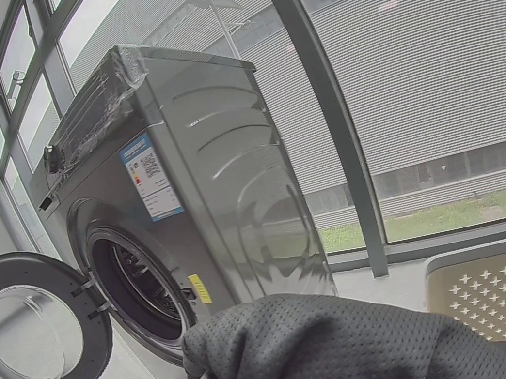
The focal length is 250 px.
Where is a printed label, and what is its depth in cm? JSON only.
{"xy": [146, 173], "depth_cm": 31.2}
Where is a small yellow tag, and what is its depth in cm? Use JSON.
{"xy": [195, 279], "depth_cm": 36.0}
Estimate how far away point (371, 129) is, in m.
0.849
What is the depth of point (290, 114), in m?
0.926
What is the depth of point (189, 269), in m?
0.359
